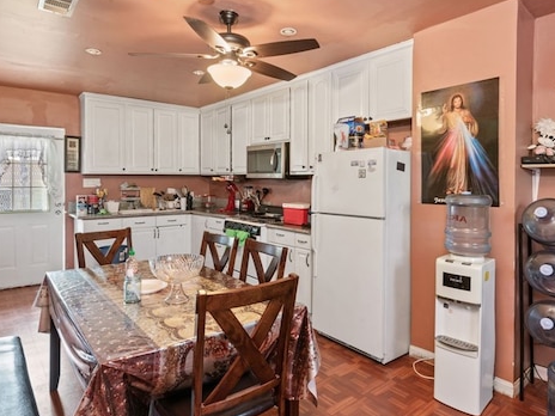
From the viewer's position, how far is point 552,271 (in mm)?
2314

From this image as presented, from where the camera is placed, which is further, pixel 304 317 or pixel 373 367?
pixel 373 367

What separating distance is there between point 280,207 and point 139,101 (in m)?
2.46

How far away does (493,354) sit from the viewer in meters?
2.51

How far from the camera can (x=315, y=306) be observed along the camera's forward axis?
3491 mm

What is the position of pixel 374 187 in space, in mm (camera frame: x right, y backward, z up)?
(738, -2915, 156)

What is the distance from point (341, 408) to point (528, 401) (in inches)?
48.8

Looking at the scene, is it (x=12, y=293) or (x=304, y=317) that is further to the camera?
(x=12, y=293)

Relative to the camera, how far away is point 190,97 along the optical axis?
17.3 feet

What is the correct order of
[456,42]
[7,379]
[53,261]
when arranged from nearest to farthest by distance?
[7,379] → [456,42] → [53,261]

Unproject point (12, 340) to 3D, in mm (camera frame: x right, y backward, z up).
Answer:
(-1487, -2158, -744)

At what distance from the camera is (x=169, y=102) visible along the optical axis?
557 centimetres

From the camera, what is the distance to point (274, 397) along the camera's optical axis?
5.42ft

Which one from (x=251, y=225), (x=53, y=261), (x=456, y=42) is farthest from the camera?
(x=53, y=261)

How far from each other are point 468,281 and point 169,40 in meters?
2.85

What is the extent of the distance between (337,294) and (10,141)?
4.45m

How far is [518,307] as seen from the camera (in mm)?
2554

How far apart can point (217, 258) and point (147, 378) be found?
141 cm

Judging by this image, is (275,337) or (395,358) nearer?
(275,337)

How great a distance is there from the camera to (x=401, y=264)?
9.99 ft

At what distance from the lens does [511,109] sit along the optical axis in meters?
2.51

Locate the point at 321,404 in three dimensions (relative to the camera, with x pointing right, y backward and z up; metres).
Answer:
(0.28, -2.40, -1.25)

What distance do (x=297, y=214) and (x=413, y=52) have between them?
183 centimetres
